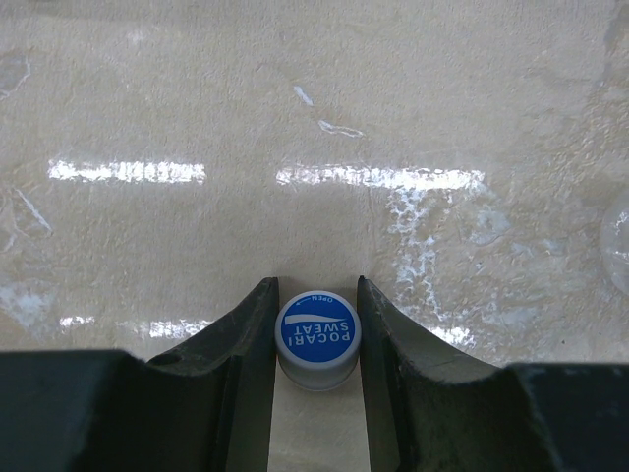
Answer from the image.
If I'm looking through this camera, how far away is the table @ <314, 98>?
A) 7.4 cm
B) 3.7 cm
C) 14.8 cm
D) 1.8 cm

C

i need the depth for the blue bottle cap @ <316, 336>
A) 6.1 cm
B) 12.4 cm

B

If I'm looking through this camera, how far away is the bare worktop @ <295, 118>?
A) 9.1 cm
B) 5.6 cm
C) 14.8 cm
D) 24.2 cm

C

